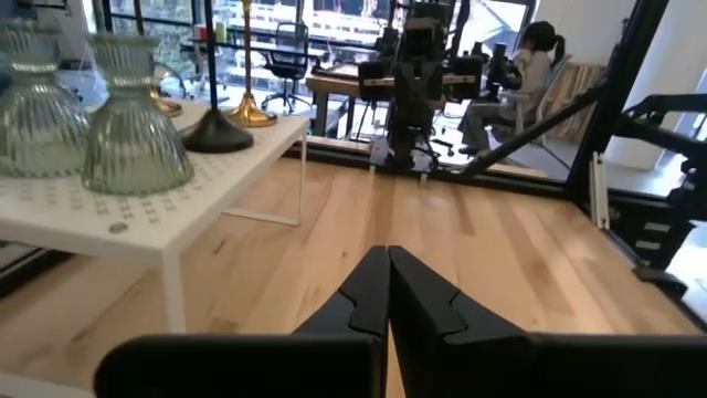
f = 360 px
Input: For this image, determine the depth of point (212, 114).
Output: 336 mm
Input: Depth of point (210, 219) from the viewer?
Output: 250 mm
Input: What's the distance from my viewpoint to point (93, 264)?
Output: 414 mm
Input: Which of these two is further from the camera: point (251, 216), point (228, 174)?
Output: Point (251, 216)
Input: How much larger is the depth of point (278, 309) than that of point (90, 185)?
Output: 156 mm
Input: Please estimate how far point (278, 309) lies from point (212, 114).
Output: 217 mm
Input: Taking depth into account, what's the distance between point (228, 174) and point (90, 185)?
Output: 94 mm
